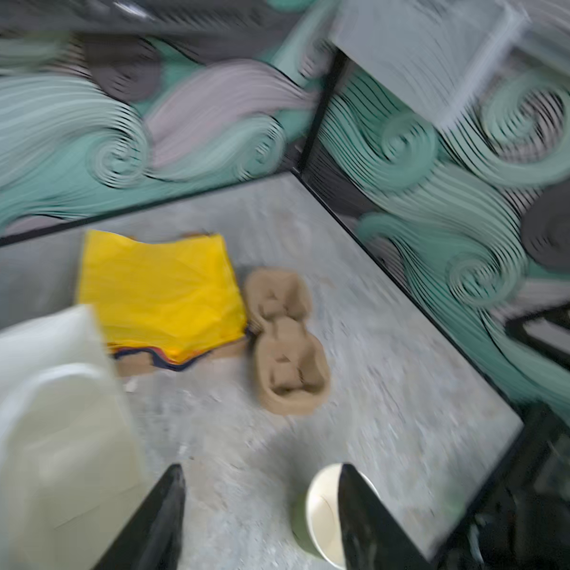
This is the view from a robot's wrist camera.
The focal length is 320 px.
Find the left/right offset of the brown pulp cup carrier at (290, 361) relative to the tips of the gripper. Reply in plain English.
Should be 45 mm right.

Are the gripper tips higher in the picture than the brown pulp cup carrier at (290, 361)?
No.

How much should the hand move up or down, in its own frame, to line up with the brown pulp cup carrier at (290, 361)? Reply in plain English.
Go 220 mm down.

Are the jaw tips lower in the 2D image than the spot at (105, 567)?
No.

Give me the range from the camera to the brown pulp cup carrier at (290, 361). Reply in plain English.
About 486 mm.

